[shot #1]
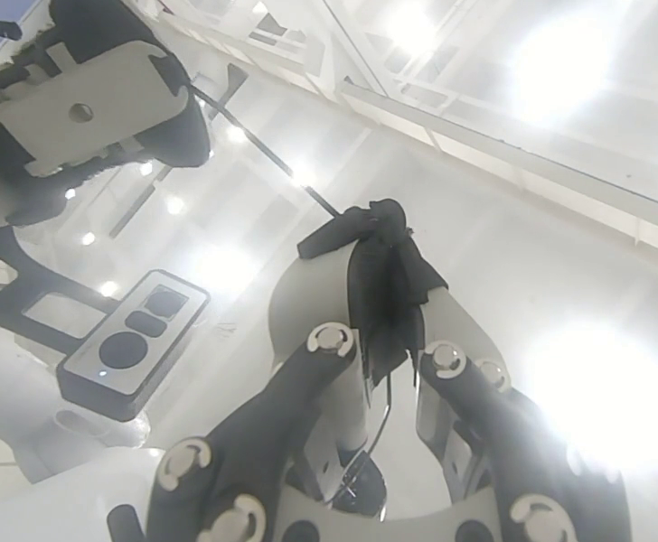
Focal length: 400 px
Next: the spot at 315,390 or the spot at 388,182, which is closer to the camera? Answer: the spot at 315,390
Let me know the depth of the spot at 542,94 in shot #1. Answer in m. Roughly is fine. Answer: 3.8m
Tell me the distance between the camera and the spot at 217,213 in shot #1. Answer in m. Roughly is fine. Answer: 5.8m
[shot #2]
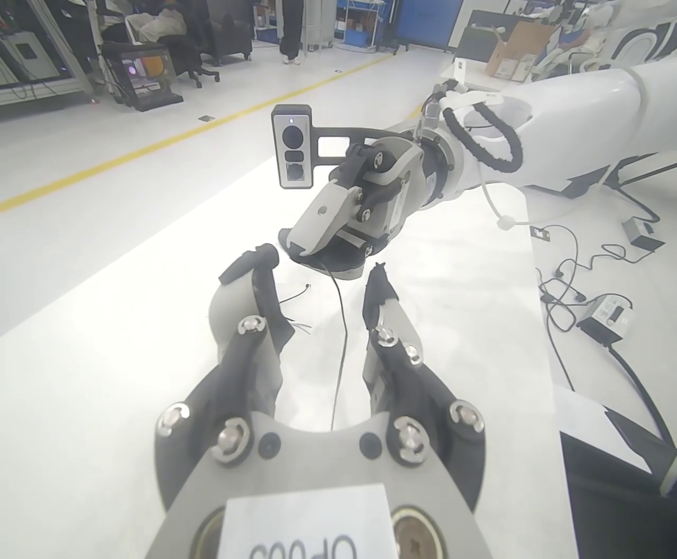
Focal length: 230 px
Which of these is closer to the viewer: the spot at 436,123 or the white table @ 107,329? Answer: the spot at 436,123
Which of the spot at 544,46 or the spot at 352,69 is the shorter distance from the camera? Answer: the spot at 544,46
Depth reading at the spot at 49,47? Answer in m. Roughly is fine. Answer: 2.0m
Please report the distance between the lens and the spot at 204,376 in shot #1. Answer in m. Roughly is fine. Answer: 5.4m
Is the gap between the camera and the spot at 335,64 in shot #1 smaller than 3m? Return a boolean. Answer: false
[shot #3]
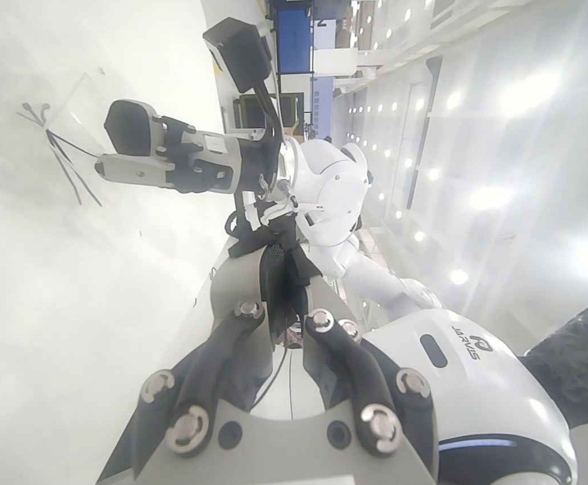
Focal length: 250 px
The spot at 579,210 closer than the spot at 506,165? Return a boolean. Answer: true
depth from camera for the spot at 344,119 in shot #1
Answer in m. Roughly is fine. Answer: 5.7m
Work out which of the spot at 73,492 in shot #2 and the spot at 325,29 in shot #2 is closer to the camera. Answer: the spot at 73,492 in shot #2
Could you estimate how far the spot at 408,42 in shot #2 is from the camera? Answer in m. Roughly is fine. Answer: 4.7m
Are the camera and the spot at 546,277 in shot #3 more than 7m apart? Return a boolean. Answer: false
